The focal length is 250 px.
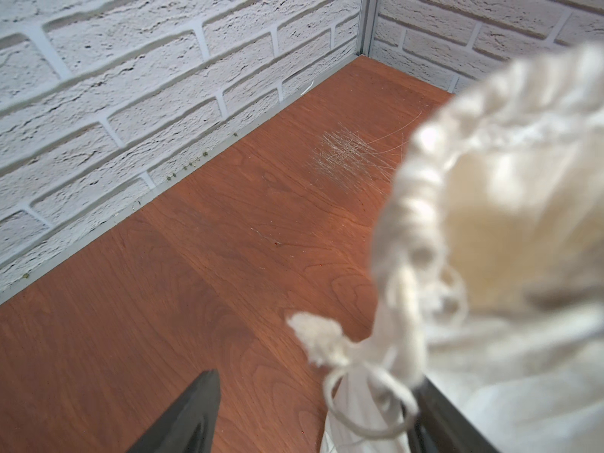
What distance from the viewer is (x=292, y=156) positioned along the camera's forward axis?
0.46 metres

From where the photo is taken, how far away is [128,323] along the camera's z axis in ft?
1.05

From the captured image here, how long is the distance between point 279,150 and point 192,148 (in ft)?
0.50

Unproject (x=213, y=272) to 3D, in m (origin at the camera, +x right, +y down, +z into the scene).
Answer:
(-0.120, 0.060, 0.349)

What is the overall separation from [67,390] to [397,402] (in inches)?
13.70

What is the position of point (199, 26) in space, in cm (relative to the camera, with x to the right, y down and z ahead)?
(-14.4, -26.4, 37.2)

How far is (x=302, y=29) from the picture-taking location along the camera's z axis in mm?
502

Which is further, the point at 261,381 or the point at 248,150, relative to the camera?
the point at 248,150

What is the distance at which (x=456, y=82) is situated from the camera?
0.56 m

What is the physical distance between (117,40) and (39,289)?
12.44 inches

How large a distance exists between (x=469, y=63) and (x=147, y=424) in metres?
0.76

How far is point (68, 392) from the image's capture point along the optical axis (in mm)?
284

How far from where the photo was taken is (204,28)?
377 millimetres

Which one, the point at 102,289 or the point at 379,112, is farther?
the point at 379,112

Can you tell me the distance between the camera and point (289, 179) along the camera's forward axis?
43.0cm

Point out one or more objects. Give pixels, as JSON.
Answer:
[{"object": "cord", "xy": [371, 396]}]

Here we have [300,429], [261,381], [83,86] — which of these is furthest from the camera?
[83,86]

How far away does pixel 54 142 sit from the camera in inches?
12.84
